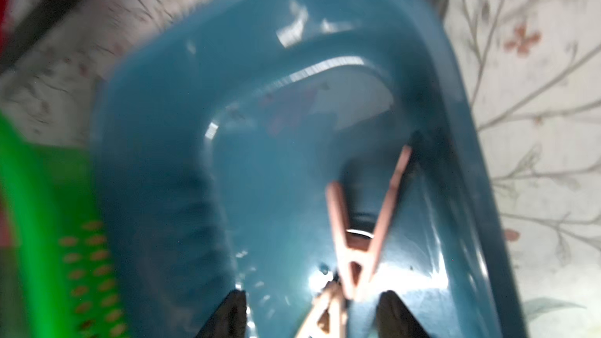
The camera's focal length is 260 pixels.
Question: Does aligning the hand with the pink-beige clothespin at pixel [356, 247] involve moving right?
Answer: yes

Question: Find the gripper displacement, left-right and up-down in the camera view, that aligns it with the tray at pixel [163, 120]. Measure in cm. Use signs: + is right and down.
Answer: -9, -4

